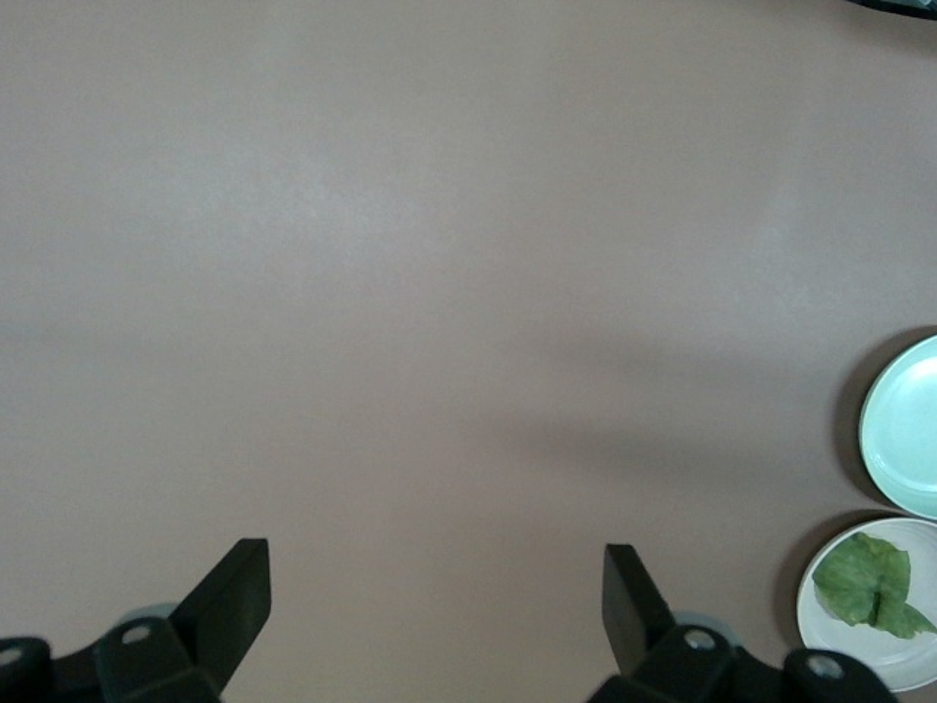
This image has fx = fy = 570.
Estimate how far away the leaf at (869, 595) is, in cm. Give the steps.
Physical span ≈ 10.8 cm
Opposite edges: (847, 537), (883, 630)
Apparent span = √((883 - 847)² + (630 - 537)²) = 100 px
Depth = focal length · physical span / apparent span = 570 · 10.8 / 100 = 61.6 cm
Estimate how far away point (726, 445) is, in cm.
59.4
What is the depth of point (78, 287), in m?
0.579
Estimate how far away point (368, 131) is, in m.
0.554
